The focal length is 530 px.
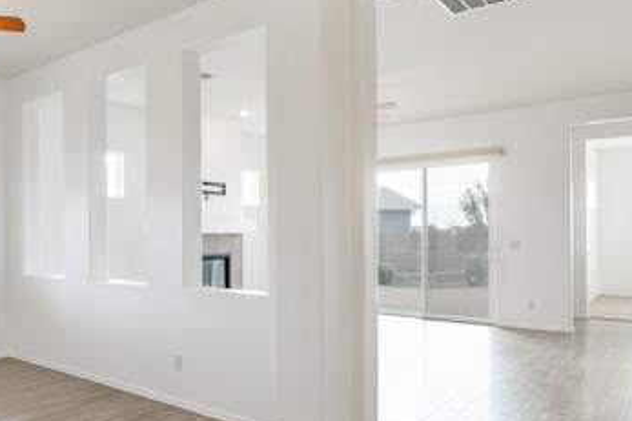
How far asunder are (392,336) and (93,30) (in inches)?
180

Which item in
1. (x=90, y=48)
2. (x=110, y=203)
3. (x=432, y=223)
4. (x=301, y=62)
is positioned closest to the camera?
(x=301, y=62)

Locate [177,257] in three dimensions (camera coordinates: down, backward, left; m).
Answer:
(0.33, -3.57, 0.98)

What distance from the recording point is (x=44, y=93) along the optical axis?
15.1 feet

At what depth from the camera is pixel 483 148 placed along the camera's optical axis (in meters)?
7.33

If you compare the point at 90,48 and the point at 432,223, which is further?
the point at 432,223

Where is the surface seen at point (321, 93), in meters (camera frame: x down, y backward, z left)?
(-0.58, -2.68, -0.01)

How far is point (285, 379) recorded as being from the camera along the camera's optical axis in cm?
273

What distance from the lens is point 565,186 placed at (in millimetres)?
6844

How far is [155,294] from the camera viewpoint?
369cm

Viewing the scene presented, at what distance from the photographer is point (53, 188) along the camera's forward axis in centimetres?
523

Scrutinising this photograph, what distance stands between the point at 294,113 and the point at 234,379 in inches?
68.6

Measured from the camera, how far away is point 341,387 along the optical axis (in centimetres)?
276

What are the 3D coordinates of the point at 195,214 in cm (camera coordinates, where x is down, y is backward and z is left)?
(3, -364, 87)

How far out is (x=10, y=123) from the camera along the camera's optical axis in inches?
194

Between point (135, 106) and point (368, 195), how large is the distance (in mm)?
4306

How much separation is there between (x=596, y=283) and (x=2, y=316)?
32.1ft

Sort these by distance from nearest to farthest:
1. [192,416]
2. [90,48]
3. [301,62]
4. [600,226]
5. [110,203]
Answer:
[301,62]
[192,416]
[90,48]
[110,203]
[600,226]

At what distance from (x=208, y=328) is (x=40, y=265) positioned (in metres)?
2.43

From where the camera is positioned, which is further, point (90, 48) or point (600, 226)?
point (600, 226)

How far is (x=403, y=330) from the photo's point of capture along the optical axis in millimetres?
6710

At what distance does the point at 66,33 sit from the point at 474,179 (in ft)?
18.1

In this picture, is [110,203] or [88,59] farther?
[110,203]
